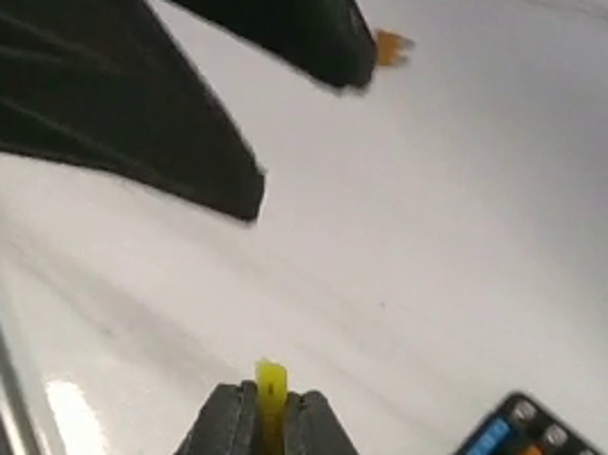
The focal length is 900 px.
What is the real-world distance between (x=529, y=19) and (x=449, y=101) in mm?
56

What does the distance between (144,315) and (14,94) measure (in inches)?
9.74

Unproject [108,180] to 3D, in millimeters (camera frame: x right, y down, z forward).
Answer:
(-99, -23, 452)

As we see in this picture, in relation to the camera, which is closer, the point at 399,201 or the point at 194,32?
the point at 399,201

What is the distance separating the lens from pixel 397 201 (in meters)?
0.408

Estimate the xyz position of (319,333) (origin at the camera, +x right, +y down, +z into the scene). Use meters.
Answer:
(0.007, 0.047, 0.390)

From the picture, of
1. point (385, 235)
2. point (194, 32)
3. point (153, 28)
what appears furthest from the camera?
point (194, 32)

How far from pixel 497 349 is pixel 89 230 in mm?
205

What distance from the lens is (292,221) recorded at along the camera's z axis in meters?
0.416

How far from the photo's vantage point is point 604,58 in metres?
0.414

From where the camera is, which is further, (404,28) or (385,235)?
(404,28)

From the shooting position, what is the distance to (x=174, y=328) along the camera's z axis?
408mm

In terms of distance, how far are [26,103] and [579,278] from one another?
0.263 m

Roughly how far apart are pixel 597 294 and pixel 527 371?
1.72 inches

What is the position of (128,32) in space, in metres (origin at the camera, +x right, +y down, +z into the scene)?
(-0.030, -0.033, 0.154)

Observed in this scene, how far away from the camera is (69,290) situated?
430 millimetres

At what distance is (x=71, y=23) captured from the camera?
15.7 cm

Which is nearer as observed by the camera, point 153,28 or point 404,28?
point 153,28

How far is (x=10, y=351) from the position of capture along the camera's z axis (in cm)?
42.4

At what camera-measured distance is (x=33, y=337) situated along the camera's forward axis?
0.424m

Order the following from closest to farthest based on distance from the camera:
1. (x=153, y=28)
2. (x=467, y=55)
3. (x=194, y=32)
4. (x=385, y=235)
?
1. (x=153, y=28)
2. (x=385, y=235)
3. (x=467, y=55)
4. (x=194, y=32)

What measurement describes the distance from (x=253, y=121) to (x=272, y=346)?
0.117 m

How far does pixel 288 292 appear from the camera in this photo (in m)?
0.402
